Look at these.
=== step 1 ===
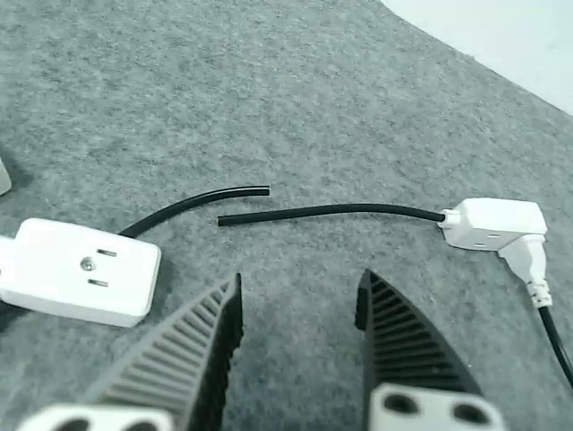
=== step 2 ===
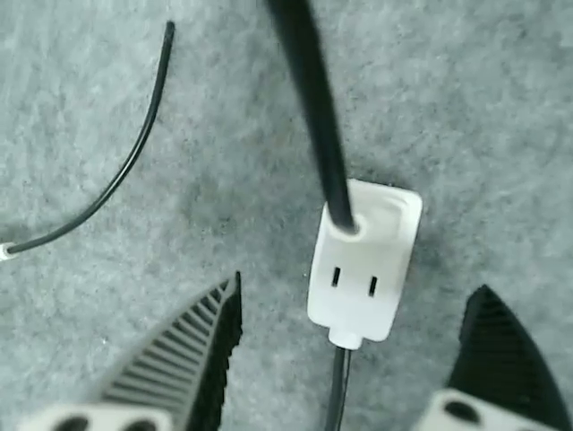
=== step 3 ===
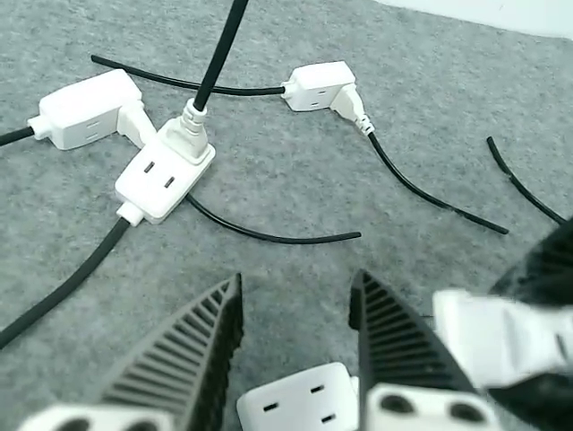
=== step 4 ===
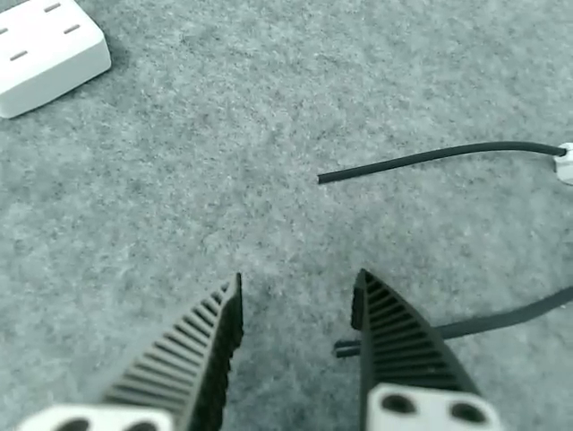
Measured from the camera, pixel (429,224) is 183 mm away.
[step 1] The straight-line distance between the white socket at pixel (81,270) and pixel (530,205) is 206 mm.
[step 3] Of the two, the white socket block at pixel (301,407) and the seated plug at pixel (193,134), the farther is the seated plug.
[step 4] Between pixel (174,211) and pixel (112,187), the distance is 25 mm.
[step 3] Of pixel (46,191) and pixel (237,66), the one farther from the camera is pixel (237,66).
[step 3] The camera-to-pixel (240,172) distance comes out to 237 mm.
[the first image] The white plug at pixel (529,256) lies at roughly 201 mm from the camera.
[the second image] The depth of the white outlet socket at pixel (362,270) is 144 mm.
